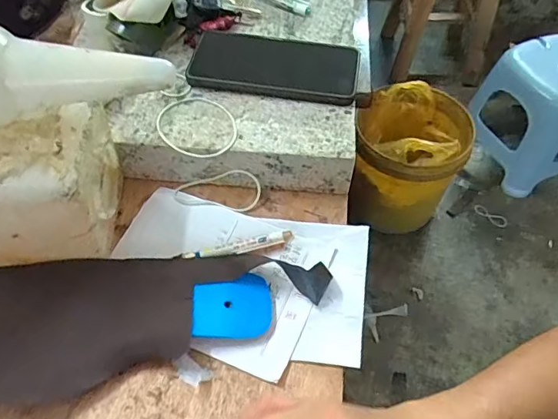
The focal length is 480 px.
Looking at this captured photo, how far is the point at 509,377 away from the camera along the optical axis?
0.349 metres

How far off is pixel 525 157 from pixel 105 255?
123.3 cm

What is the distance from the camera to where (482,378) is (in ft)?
1.164

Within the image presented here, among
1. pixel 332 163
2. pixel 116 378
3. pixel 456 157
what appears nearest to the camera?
pixel 116 378

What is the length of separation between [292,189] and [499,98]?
126.4cm

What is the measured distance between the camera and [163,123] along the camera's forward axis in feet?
1.439

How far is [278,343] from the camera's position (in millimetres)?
371

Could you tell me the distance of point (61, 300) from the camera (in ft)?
1.205

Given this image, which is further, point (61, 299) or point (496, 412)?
point (61, 299)

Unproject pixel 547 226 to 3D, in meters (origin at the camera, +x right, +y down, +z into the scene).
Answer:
(0.713, 0.046, 1.303)

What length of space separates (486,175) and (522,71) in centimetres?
28.5

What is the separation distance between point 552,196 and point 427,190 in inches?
18.29

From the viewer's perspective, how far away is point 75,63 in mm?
298

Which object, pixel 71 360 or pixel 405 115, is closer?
pixel 71 360

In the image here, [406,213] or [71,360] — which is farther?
[406,213]

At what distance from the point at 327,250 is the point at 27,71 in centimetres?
26.5

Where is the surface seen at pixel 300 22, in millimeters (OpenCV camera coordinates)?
(24, -205, 531)

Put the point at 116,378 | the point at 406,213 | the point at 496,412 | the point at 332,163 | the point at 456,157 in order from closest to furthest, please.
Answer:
the point at 496,412
the point at 116,378
the point at 332,163
the point at 456,157
the point at 406,213

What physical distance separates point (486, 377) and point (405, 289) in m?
0.840

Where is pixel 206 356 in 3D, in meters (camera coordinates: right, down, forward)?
(-0.055, 0.112, 0.366)

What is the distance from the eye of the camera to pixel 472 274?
1.216 m

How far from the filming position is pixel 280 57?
0.487m

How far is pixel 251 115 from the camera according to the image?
44.5 cm
